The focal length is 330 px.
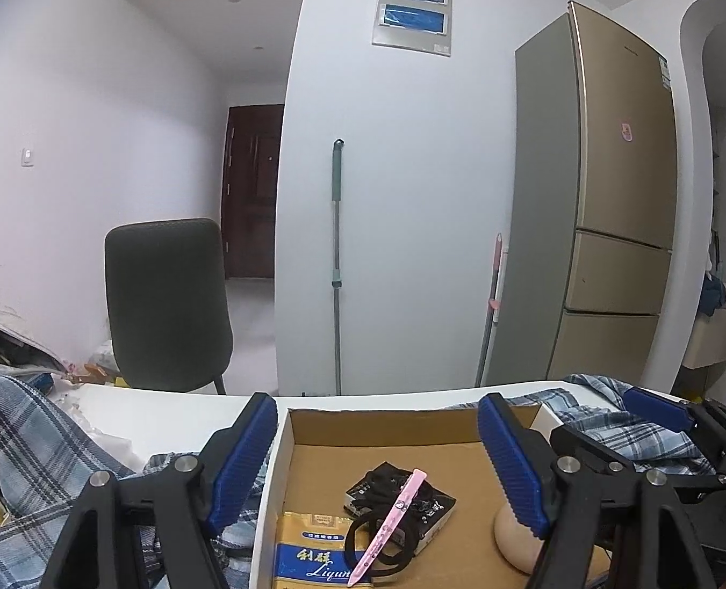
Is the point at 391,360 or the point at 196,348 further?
the point at 391,360

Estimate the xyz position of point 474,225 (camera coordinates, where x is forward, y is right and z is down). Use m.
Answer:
(1.281, 0.452, -0.287)

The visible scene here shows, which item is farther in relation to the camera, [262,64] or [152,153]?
[262,64]

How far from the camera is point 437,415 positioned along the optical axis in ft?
0.869

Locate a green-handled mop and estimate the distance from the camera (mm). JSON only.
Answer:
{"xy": [336, 268], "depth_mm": 1279}

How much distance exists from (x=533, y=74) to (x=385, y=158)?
2.328ft

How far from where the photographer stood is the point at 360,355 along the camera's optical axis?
1.395 m

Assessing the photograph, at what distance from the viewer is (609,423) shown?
0.270 meters

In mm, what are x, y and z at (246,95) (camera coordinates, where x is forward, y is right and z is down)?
(3306, -1420, -2412)

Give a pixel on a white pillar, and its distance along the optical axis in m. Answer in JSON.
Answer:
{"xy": [404, 188], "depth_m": 1.236}

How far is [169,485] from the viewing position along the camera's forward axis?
6.7 cm

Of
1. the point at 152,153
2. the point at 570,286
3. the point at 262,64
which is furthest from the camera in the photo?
the point at 262,64

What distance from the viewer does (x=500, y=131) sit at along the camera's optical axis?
3.869 ft

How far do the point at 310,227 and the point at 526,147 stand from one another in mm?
912

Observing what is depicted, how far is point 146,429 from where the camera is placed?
0.257 metres

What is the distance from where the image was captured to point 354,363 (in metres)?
1.403

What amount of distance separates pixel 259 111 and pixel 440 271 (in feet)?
10.845

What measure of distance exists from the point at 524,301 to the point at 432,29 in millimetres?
1205

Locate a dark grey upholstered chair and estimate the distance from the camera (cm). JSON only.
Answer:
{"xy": [167, 306], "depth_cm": 79.4}

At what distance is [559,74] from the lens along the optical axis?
0.787m

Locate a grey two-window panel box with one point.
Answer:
(415, 10)

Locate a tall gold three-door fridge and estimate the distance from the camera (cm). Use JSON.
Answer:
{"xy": [619, 205], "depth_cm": 77.4}

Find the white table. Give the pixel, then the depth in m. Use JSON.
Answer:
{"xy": [162, 414], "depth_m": 0.286}
